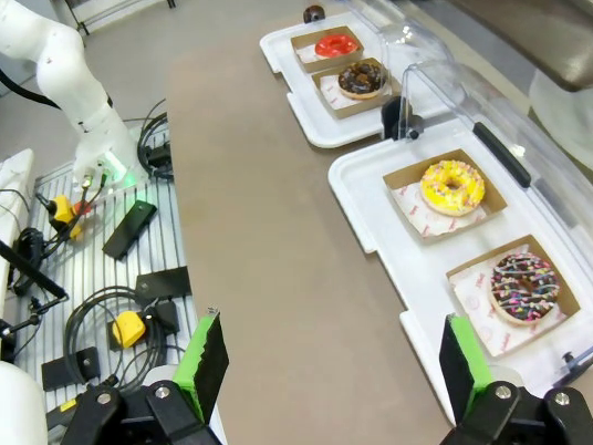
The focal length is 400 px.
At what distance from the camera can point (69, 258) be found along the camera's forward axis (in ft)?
2.79

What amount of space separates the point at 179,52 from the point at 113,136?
2.14 m

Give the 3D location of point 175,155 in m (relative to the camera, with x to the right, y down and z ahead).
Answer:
(-0.239, -0.131, 0.759)

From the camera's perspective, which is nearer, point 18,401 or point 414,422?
point 18,401

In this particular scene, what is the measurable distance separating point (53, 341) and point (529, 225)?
91.8cm

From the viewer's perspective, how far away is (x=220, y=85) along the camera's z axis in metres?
0.87

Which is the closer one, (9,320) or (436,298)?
(436,298)

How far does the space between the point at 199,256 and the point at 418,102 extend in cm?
42.7

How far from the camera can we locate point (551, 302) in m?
0.42

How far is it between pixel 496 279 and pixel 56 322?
84.0cm

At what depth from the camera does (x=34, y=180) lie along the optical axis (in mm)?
1035

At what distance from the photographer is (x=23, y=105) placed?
2.94 meters

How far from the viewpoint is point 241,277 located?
0.57m

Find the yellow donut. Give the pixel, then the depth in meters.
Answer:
(451, 185), 0.562 meters

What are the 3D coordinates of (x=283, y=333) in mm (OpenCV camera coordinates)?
(-17, 146, 513)

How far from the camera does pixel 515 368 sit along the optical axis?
404 millimetres

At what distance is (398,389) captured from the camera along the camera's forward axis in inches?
17.40

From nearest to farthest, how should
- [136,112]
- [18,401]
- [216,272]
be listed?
[18,401]
[216,272]
[136,112]
